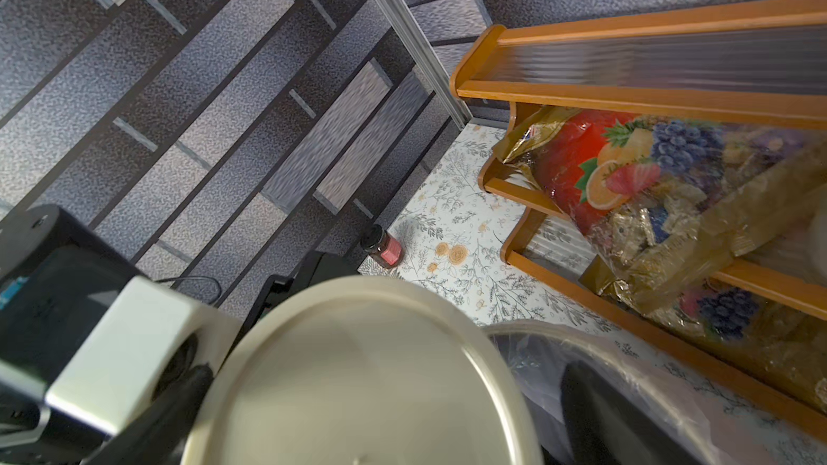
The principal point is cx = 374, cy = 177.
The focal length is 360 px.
Input: the fingertips are the origin. camera axes are x right, y down, z forward. where is the lid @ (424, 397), in millimetres?
Output: (10, 4, 0)
